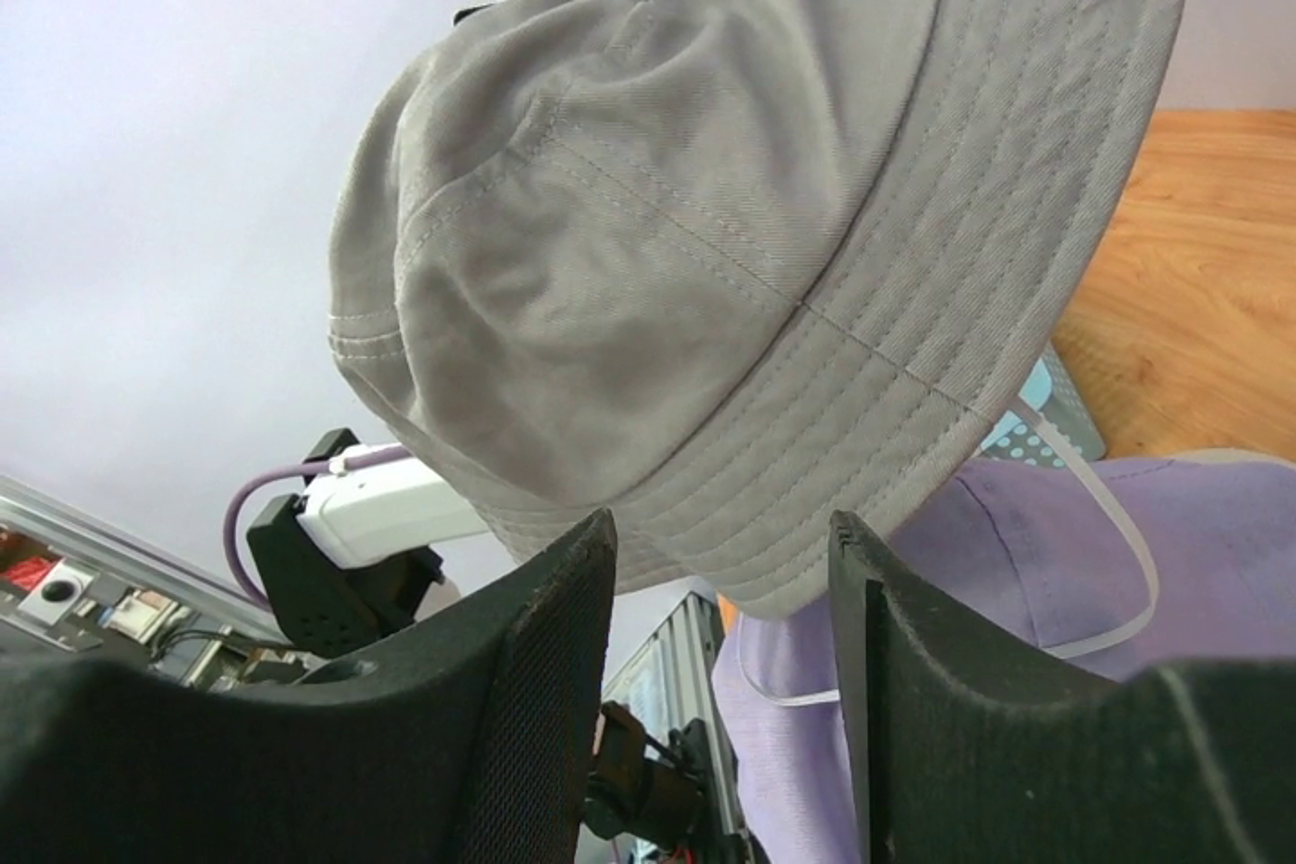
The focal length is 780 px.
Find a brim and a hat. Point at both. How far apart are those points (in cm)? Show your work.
Brim: at (866, 405), depth: about 16.7 cm
Hat: at (722, 216), depth: about 16.4 cm
Offset across the image: about 5.1 cm
Depth offset = 16.7 - 16.4 = 0.3 cm
Distance = sqrt(offset across the image^2 + depth offset^2) = sqrt(5.1^2 + 0.3^2) = 5.1 cm
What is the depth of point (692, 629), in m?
0.927
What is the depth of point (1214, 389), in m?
0.521
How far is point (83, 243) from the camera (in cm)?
72.2
